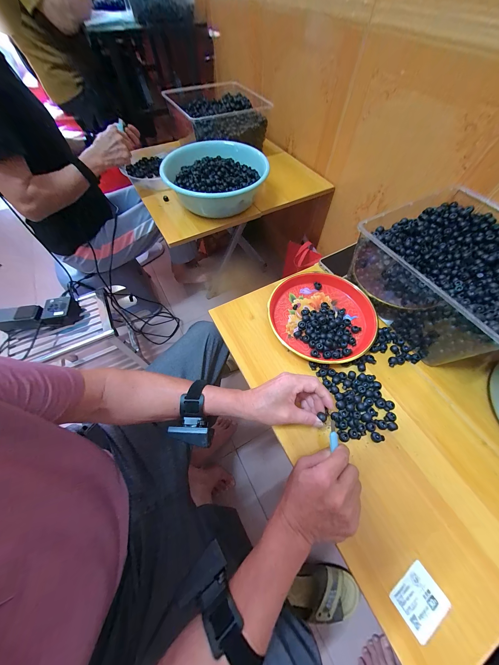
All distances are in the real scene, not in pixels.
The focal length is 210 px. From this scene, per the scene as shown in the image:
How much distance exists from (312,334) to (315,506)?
270 millimetres

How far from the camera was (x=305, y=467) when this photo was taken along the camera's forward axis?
1.009ft

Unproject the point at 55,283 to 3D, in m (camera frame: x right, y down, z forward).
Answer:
(-1.209, -0.309, 1.340)

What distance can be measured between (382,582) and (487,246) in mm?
565

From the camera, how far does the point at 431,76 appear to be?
1.242ft

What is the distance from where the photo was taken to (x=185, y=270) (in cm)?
100.2

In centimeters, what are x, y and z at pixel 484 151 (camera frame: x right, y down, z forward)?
(41.6, -32.0, 38.0)

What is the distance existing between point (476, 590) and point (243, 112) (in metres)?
1.029

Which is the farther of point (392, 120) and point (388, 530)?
point (392, 120)

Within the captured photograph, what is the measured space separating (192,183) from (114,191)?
0.331 m

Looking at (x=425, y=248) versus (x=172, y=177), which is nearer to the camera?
(x=425, y=248)

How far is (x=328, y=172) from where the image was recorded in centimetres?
67.3

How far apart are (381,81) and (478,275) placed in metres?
0.430

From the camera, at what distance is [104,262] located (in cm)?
67.2

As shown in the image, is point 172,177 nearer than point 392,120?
No

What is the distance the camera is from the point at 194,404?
330 mm

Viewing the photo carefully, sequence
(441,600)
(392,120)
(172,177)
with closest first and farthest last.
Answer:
1. (441,600)
2. (392,120)
3. (172,177)

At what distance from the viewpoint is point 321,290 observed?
489 millimetres

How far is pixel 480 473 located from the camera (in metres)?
0.319

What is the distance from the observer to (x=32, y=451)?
0.720ft

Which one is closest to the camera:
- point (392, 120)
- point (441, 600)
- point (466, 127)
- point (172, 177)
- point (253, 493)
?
point (441, 600)

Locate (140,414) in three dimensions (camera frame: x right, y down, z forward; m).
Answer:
(-0.162, 0.123, 0.321)

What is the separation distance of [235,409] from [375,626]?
0.769 m
